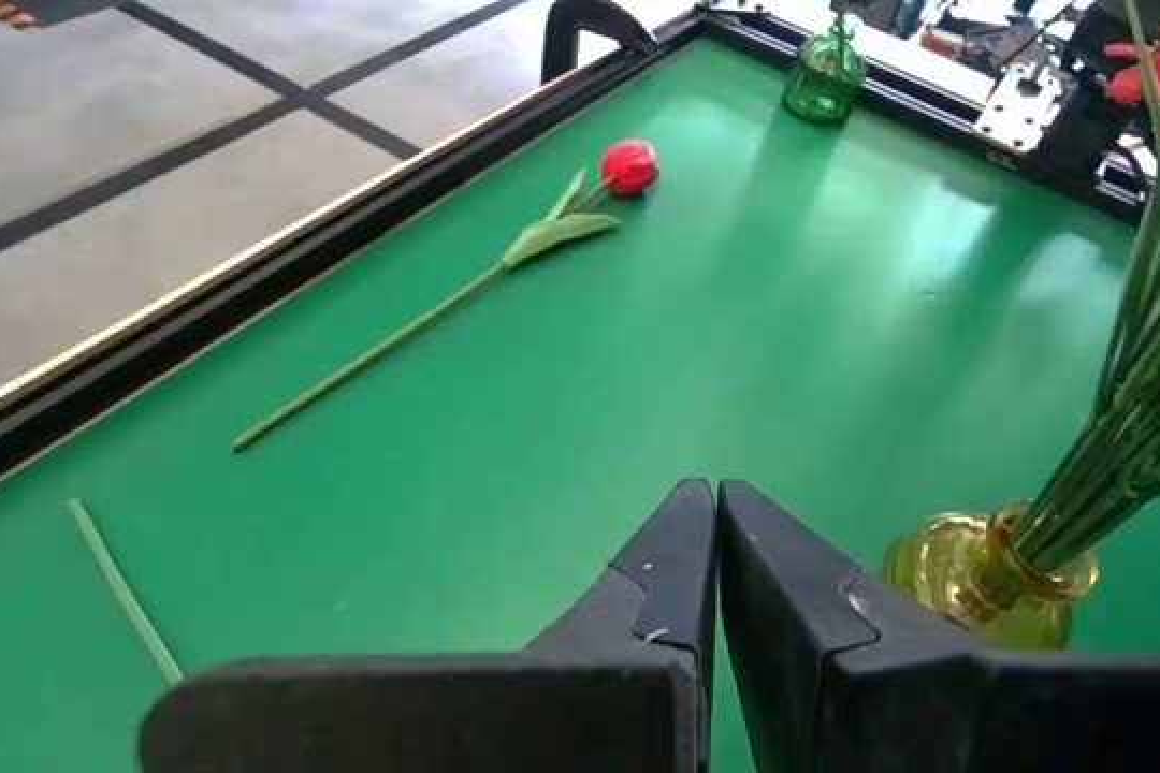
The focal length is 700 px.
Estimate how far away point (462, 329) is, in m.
0.397
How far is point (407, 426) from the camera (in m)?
0.350
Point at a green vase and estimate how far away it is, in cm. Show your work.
Position in the image: (825, 76)
Endpoints: (798, 57), (859, 83)
Apparent size = √((859 − 798)² + (83 − 57)²) = 66 px
Actual size ≈ 5.7 cm
Depth = focal length × actual size / apparent size = 700 × 5.7 / 66 = 60.5 cm
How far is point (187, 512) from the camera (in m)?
0.304
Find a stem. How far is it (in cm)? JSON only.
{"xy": [497, 269], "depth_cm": 42.7}
